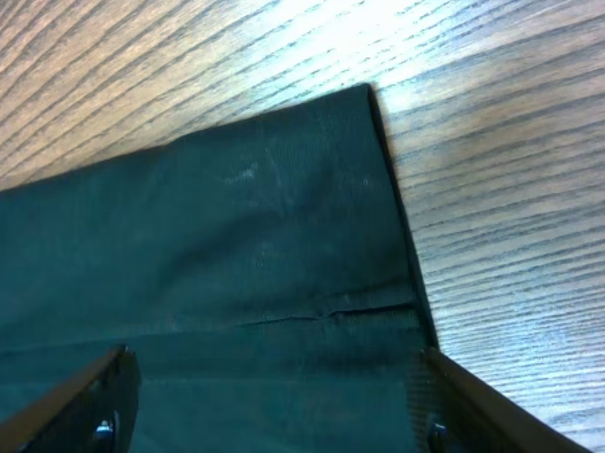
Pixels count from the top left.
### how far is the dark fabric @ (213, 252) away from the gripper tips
131 mm

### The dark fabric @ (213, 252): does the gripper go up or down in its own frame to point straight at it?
down

